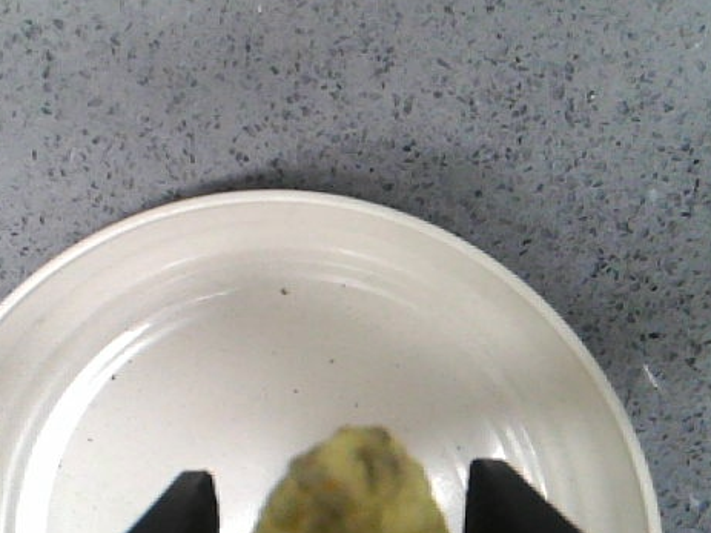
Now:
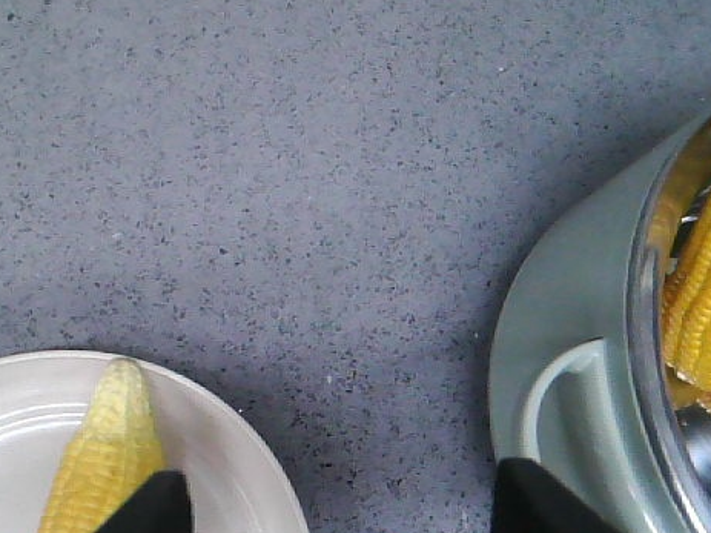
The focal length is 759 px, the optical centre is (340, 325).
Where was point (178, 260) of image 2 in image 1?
[393, 16]
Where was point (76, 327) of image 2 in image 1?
[252, 143]
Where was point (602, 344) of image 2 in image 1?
out of view
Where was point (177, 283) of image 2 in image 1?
[394, 56]
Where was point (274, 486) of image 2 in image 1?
[576, 380]
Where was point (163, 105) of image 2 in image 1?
out of view
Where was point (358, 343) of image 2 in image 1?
[695, 129]
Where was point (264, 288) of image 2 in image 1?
[534, 49]
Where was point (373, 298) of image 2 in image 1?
out of view
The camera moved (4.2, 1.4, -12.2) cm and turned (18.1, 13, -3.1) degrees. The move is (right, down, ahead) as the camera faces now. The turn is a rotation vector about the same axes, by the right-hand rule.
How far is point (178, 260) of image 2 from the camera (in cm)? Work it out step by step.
Match in image 1: (393, 16)
Lens distortion: small
Without the rotation = (393, 16) rotated by (-18.1, -13, 3.1) degrees = (230, 269)
Parallax in x = 230 - 178 = 52 px
Pixels from centre = 230 - 340 = -110 px
Depth = (focal length × move right - pixels from centre × move ahead) / parallax = (759 × 4.2 - (-110) × (-12.2)) / 52 = (3187.8 - 1342) / 52 = 1845.8 / 52 = 35.5 cm
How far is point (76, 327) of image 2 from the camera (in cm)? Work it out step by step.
Match in image 1: (252, 143)
Lens distortion: small
Without the rotation = (252, 143) rotated by (-18.1, -13, 3.1) degrees = (77, 375)
Parallax in y = 375 - 327 = 48 px
Pixels from centre = 375 - 325 = 50 px
Depth = (focal length × move down - pixels from centre × move ahead) / parallax = (759 × 1.4 - 50 × (-12.2)) / 48 = (1062.6 - (-610)) / 48 = 1672.6 / 48 = 34.8 cm
